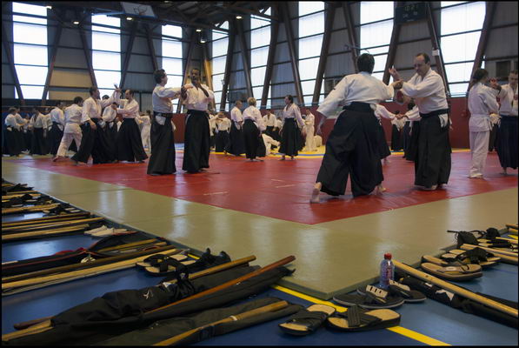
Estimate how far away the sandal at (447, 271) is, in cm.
232.6
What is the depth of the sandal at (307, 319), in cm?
175.2
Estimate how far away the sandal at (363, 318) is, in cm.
174.9
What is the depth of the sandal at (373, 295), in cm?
196.8
